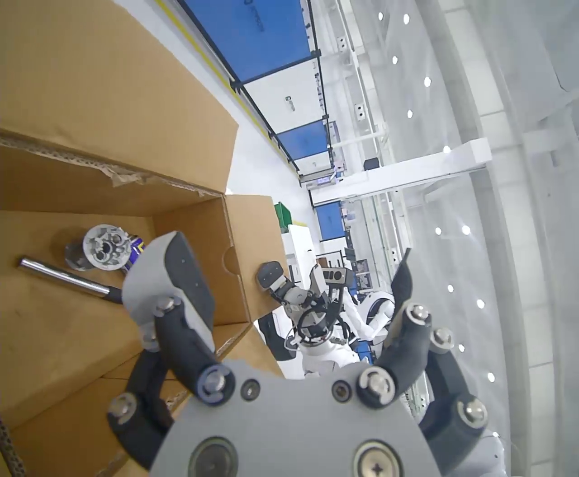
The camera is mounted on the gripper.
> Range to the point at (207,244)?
379 millimetres
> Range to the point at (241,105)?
2825 millimetres
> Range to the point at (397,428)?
50 millimetres
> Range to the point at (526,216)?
3505 millimetres
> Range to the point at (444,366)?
74 millimetres
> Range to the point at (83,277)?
268 millimetres
